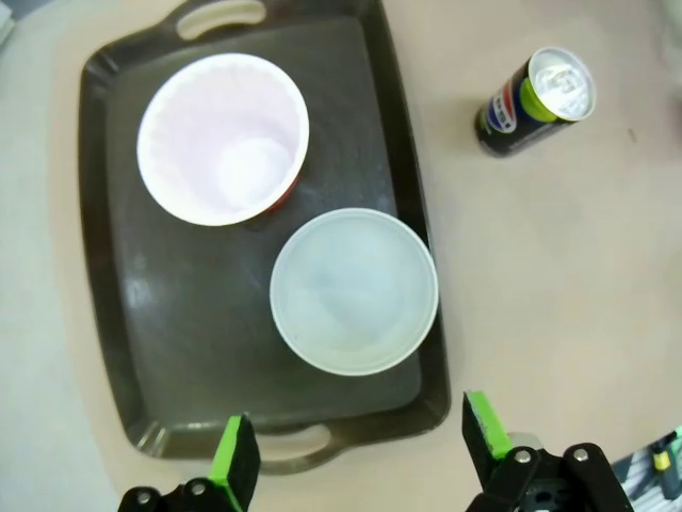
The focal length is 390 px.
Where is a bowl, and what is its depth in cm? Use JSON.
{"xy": [354, 283], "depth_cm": 29.0}
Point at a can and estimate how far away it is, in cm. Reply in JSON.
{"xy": [550, 95], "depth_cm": 19.1}
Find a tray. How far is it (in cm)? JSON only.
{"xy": [195, 351], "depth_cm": 30.3}
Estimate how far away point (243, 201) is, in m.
0.292
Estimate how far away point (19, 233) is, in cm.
28.0
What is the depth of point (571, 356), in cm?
34.9
